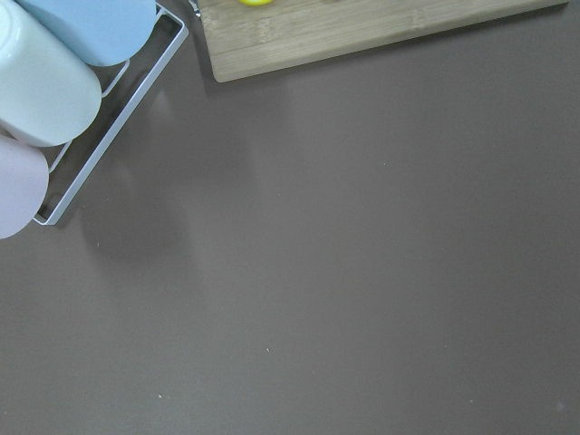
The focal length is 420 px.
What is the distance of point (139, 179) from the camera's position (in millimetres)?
393

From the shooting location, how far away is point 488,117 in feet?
1.237

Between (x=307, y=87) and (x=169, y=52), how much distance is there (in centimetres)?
13.0

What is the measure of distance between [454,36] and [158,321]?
1.230 ft

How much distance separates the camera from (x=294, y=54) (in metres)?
0.370

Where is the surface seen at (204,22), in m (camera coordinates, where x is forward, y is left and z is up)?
(0.373, 0.076, 0.175)

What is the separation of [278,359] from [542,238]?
0.853 ft

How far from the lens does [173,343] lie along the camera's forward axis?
15.38 inches

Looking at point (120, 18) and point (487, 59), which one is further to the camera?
point (487, 59)

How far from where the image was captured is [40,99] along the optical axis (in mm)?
273

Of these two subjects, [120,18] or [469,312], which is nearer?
[120,18]

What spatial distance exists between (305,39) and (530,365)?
35.1 cm

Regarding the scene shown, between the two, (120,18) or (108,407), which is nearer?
(120,18)

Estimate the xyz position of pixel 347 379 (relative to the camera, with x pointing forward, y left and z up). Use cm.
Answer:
(38.3, -5.2, -14.5)

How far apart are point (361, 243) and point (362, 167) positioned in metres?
0.069

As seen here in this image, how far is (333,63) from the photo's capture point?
384mm

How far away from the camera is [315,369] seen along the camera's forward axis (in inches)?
15.12

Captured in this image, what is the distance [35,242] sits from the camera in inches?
15.65

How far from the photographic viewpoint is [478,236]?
14.85 inches

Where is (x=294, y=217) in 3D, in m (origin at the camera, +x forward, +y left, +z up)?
(0.385, -0.003, 0.002)

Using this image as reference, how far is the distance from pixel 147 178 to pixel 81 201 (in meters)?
0.067
